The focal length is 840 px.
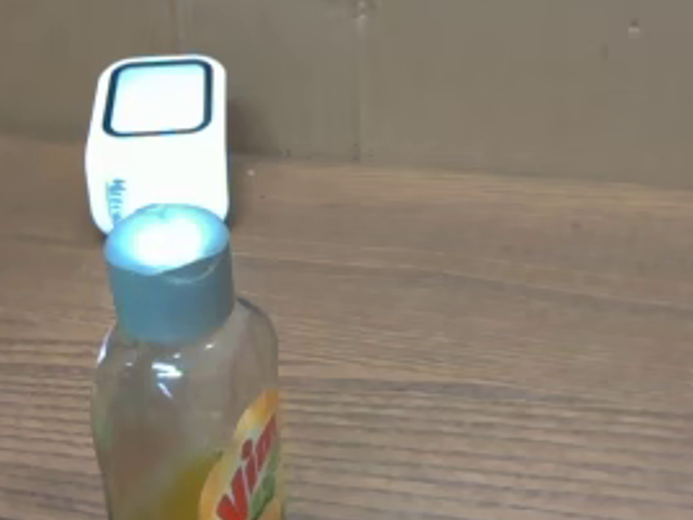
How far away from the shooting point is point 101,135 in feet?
1.787

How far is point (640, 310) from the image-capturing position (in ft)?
1.535

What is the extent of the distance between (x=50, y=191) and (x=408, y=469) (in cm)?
38.9

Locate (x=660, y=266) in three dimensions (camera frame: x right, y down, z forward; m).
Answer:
(0.191, 0.003, 0.506)

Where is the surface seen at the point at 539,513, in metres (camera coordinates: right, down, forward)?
(0.078, 0.101, 0.342)

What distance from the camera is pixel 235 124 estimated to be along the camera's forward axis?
2.218 feet

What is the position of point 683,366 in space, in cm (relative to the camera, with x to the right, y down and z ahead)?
(17.0, 5.3, 42.3)

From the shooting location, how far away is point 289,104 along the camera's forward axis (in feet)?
2.139

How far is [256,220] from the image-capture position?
0.577m

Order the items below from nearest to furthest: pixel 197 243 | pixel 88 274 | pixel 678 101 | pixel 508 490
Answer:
pixel 197 243 → pixel 508 490 → pixel 88 274 → pixel 678 101

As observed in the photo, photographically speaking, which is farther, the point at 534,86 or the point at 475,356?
the point at 534,86

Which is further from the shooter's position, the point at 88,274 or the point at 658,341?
the point at 88,274

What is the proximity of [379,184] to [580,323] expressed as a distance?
214 mm

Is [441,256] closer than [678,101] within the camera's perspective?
Yes

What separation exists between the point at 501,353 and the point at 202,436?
9.71 inches

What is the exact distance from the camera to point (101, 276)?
51.4 centimetres

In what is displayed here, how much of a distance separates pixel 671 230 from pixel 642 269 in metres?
0.060

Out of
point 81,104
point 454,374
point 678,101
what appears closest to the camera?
point 454,374

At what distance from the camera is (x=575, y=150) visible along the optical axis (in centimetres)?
60.4

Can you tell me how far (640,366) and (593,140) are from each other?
0.224 meters

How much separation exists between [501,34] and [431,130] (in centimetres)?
9.1

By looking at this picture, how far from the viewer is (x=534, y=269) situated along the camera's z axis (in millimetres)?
511

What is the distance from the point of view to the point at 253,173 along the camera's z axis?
649 mm
